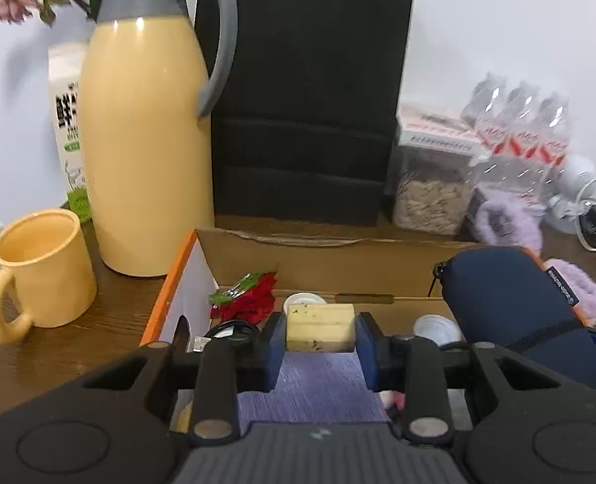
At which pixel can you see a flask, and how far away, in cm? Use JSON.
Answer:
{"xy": [147, 138], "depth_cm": 29.6}

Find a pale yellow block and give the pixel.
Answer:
(321, 328)

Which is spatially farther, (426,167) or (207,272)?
(426,167)

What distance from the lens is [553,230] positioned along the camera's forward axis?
52.7 centimetres

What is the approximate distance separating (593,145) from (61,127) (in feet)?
2.797

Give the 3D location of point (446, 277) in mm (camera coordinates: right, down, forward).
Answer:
(81, 20, 190)

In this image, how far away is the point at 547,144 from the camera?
0.473m

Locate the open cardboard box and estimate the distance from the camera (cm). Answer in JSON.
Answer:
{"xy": [305, 254], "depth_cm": 33.2}

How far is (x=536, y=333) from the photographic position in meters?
0.145

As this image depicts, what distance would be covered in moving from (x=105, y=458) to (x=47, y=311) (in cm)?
30.5

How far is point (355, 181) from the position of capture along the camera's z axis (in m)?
0.460

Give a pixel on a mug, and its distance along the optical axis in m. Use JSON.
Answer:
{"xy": [41, 272], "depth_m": 0.258}

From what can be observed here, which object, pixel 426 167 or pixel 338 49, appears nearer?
pixel 338 49

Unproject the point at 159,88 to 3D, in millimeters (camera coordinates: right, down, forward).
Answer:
(-120, -130, 280)

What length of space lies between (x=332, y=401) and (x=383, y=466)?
15.6cm

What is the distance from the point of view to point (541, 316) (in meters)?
0.151

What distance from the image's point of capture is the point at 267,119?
0.437 meters

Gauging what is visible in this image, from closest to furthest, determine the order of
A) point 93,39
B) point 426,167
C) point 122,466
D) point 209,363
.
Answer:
1. point 122,466
2. point 209,363
3. point 93,39
4. point 426,167

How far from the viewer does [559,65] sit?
44.2 cm

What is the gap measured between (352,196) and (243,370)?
396 millimetres

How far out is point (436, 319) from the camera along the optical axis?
1.029 feet
